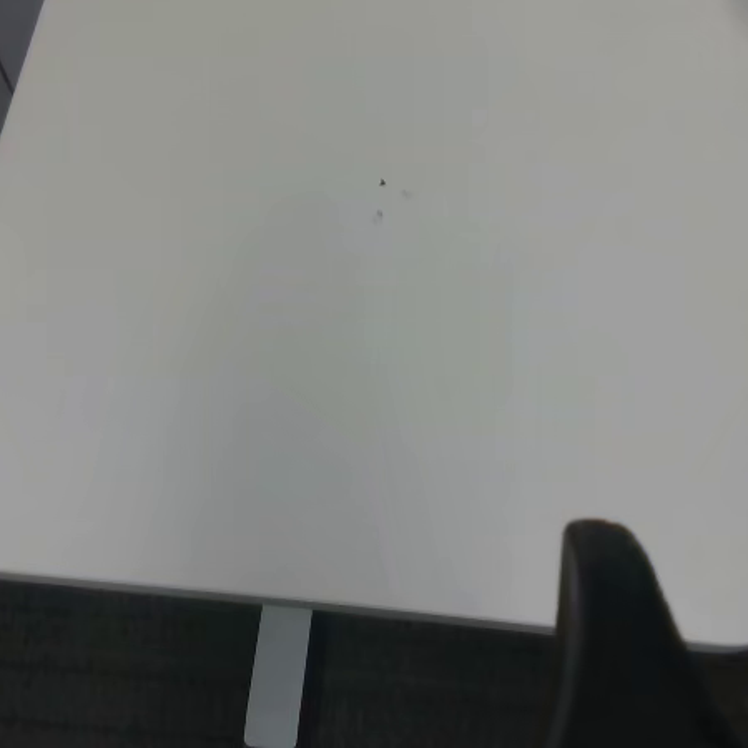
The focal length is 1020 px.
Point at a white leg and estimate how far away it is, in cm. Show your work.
Pixel: (275, 697)
Endpoints: (253, 675), (302, 681)
Size in the image = √((302 - 253)² + (681 - 675)²) = 49 px
Real size ≈ 6.0 cm
Depth = focal length × real size / size in the image = 1020 × 6.0 / 49 = 124.9 cm
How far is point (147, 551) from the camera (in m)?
0.48
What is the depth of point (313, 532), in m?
0.48
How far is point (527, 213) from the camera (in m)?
0.56
